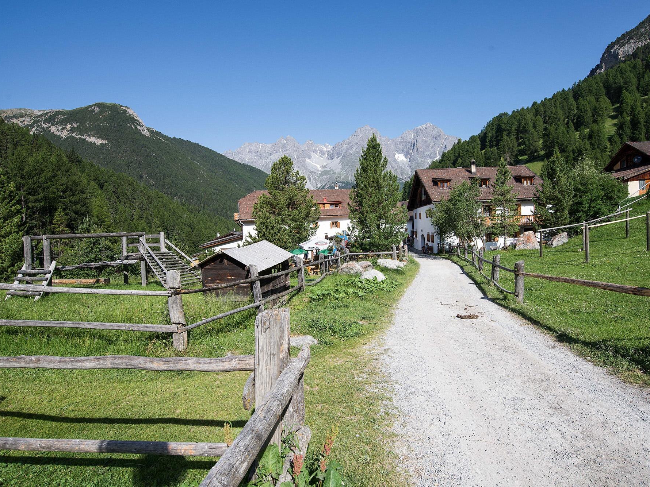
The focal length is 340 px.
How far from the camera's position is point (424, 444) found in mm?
3927

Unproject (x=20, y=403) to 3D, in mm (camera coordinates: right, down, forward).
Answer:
(-4432, 2331, 5184)

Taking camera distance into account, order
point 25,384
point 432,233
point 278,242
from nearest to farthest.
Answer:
point 25,384 < point 278,242 < point 432,233

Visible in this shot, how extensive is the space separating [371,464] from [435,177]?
160 feet

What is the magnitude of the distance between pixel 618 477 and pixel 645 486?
0.65 ft

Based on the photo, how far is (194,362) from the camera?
3.42 m

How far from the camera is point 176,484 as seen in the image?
11.4 ft

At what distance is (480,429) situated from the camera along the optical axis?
163 inches

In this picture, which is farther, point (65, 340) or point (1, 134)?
point (1, 134)

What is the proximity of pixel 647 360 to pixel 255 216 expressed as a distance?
83.7 feet

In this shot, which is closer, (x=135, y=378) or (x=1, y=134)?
(x=135, y=378)

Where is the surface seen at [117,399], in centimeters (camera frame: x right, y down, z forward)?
(-312, 235, 530)

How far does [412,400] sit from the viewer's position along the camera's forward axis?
16.5 ft

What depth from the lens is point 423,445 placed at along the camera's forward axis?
12.8 ft

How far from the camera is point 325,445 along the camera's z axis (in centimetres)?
261

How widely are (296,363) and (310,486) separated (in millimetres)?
864

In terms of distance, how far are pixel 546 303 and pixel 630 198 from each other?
33.8m

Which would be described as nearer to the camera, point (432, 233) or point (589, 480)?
point (589, 480)

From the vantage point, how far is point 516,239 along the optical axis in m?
37.5

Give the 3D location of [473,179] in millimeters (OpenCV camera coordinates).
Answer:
(16760, -7226, 38091)

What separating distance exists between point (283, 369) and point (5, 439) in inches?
96.1

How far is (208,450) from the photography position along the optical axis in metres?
2.64

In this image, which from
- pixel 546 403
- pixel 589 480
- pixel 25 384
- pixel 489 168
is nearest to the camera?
pixel 589 480
